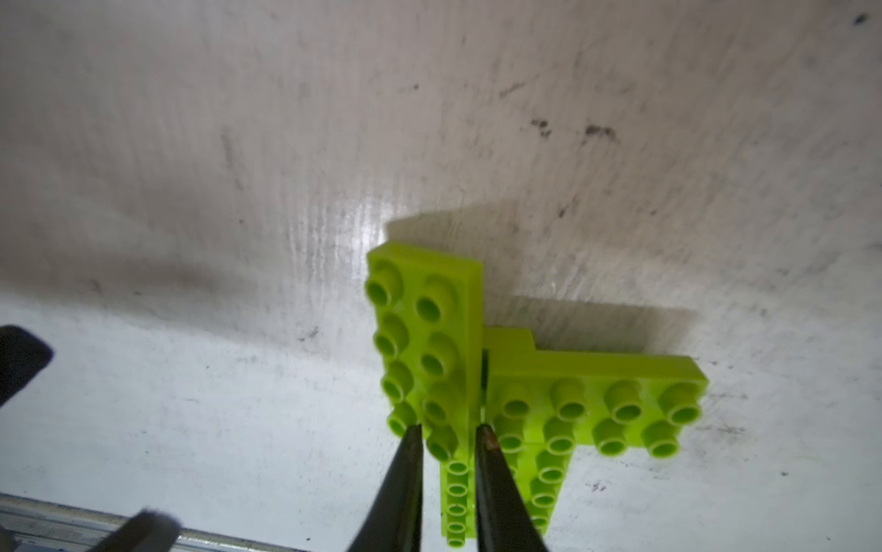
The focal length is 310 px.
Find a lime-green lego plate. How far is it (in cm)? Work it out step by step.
Position in the image: (607, 401)
Opposite edges: (486, 388), (698, 401)
Size in the image = sqrt((698 - 486)^2 + (401 - 388)^2) = 212 px
Real size: about 6.1 cm
Distance = focal length * real size / size in the image = 310 * 6.1 / 212 = 8.9 cm
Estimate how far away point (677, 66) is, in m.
0.071
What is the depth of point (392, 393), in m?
0.095
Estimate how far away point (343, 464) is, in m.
0.148
